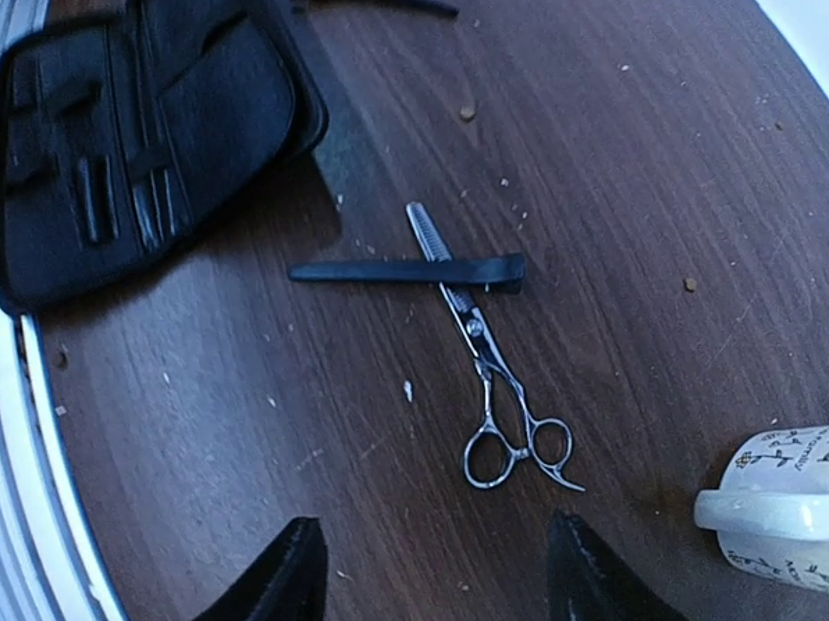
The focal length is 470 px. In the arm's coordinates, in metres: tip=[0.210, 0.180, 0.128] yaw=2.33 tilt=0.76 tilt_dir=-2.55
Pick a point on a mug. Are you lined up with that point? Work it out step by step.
Mug: pixel (787, 510)
Where the gripper would land if lowered vertically: (396, 491)
Error right in the image ≈ 0.140 m
Error up in the image ≈ -0.018 m
Image right, in the arm's axes = (cos(yaw), sin(yaw)) = (cos(2.33), sin(2.33)) = (-0.688, 0.725)
Image up, in the arm's axes = (-sin(yaw), cos(yaw)) = (-0.725, -0.688)
Move = error right × image right + error up × image up = 0.140 × (-0.688, 0.725) + (-0.018) × (-0.725, -0.688) = (-0.083, 0.114) m
Target = tip + move = (0.210, 0.180) + (-0.083, 0.114) = (0.127, 0.294) m
Length of the move = √((-0.083)² + 0.114²) = 0.141 m
Lined up (within 0.02 m)? 0.141 ≥ 0.02, so no
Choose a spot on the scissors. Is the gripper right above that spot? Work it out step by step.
Scissors: pixel (491, 364)
Where the gripper would land if lowered vertically: (396, 491)
Error right in the image ≈ 0.046 m
Error up in the image ≈ 0.060 m
Image right, in the arm's axes = (cos(yaw), sin(yaw)) = (cos(2.33), sin(2.33)) = (-0.688, 0.725)
Image up, in the arm's axes = (-sin(yaw), cos(yaw)) = (-0.725, -0.688)
Move = error right × image right + error up × image up = 0.046 × (-0.688, 0.725) + 0.060 × (-0.725, -0.688) = (-0.075, -0.008) m
Target = tip + move = (0.210, 0.180) + (-0.075, -0.008) = (0.135, 0.172) m
Length of the move = √((-0.075)² + (-0.008)²) = 0.075 m
Lined up (within 0.02 m)? 0.075 ≥ 0.02, so no
